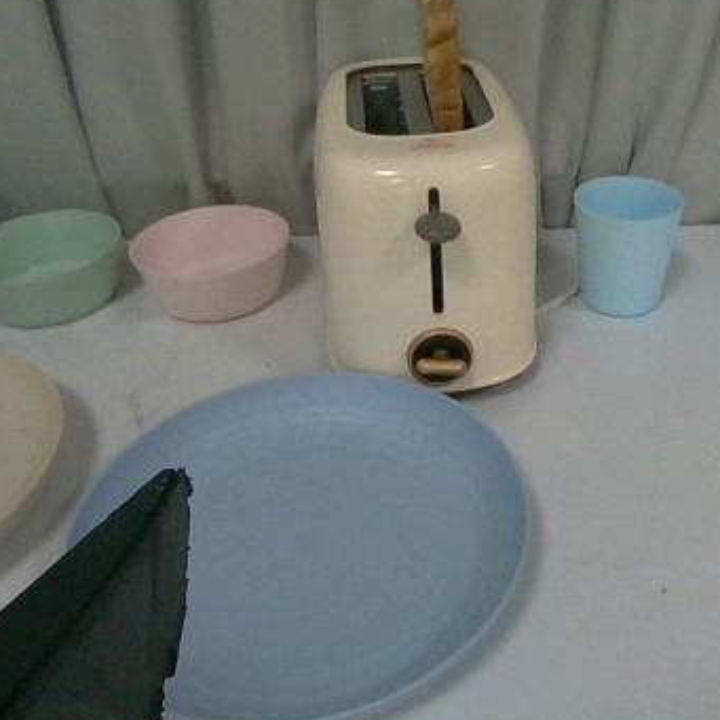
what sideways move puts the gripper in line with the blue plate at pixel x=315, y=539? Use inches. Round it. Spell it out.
left by three inches
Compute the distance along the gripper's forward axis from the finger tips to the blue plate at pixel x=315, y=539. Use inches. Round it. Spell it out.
nine inches
